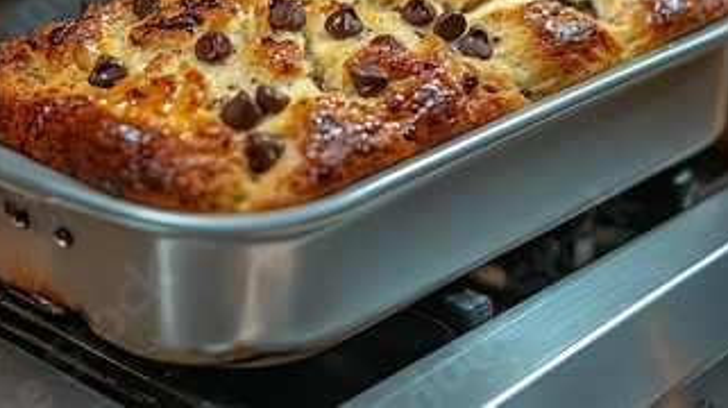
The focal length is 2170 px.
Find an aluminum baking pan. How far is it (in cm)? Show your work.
Position in the image: (348, 227)
Opposite edges: (7, 282), (722, 125)
Span in the image = √((722 - 7)² + (282 - 125)²) = 732 px
Actual span ≈ 19.4 cm
Depth = focal length × actual span / span in the image = 2170 × 19.4 / 732 = 57.5 cm
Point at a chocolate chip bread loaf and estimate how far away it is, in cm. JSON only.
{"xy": [327, 57], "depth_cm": 62.5}
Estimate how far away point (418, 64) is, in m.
0.618
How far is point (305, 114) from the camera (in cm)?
58.7
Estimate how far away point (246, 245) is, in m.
0.547
